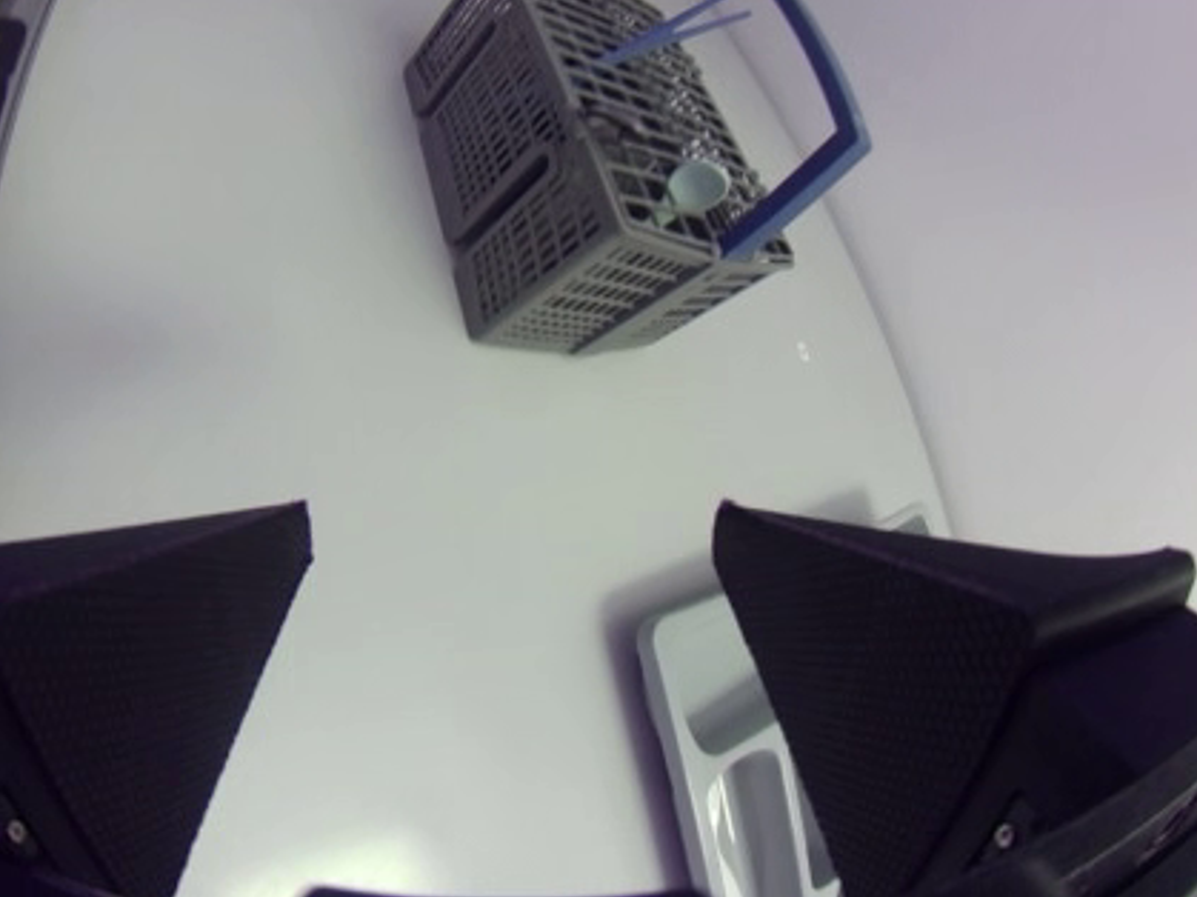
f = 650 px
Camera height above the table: 255mm
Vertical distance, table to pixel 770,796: 30mm
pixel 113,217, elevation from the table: 0mm
